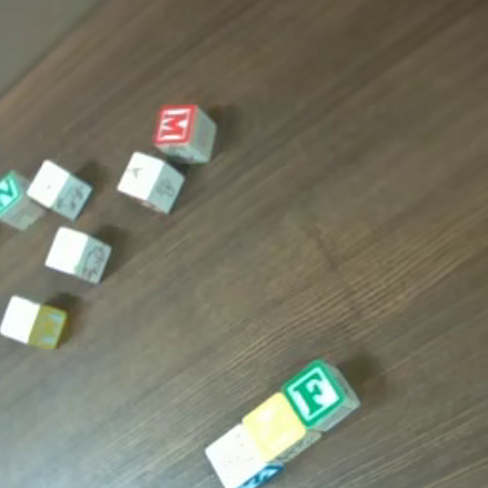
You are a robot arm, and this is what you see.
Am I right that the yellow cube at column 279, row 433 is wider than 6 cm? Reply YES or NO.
NO
